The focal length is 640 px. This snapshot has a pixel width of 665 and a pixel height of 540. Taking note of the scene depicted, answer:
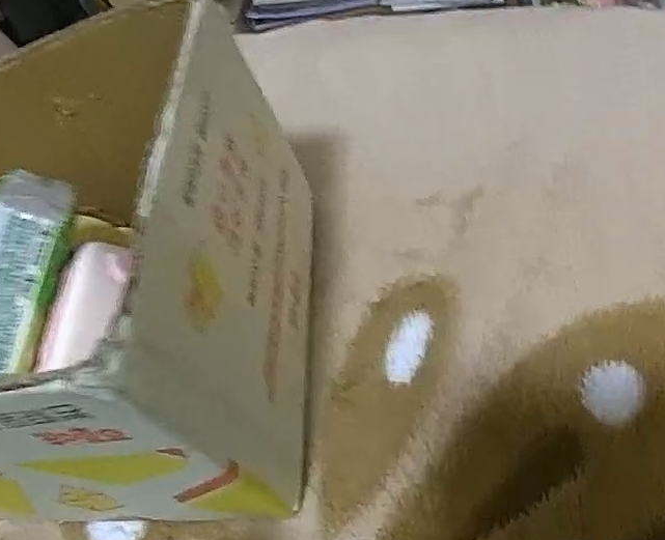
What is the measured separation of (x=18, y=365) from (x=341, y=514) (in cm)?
11.0

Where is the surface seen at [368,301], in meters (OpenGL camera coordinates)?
(0.014, -0.011, -0.239)

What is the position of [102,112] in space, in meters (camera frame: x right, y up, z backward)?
(-0.089, 0.065, -0.237)

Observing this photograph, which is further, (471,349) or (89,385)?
(471,349)

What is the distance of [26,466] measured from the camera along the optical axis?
6.33 inches

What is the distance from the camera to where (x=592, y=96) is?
0.272 m

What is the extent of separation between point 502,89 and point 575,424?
0.171 metres

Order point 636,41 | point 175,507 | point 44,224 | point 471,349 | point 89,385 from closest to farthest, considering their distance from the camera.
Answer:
1. point 89,385
2. point 44,224
3. point 175,507
4. point 471,349
5. point 636,41

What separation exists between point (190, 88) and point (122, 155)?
0.103 meters

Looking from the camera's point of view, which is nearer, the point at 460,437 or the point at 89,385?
the point at 89,385

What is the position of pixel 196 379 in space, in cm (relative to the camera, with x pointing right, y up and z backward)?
(-3.2, -2.6, -14.7)

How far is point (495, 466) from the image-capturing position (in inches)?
7.32

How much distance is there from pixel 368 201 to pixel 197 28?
116mm

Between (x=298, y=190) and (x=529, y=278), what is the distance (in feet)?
0.310

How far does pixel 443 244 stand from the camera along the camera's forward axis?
0.245m

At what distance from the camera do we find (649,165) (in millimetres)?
238

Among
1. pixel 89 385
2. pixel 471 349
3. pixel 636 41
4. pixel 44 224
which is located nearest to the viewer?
pixel 89 385

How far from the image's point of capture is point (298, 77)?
0.351 meters

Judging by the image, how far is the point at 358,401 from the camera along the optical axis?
0.215 m

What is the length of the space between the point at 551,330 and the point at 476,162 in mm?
89

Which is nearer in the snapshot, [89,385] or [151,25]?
[89,385]

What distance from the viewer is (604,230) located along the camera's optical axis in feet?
0.740

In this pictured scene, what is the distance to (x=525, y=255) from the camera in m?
0.230
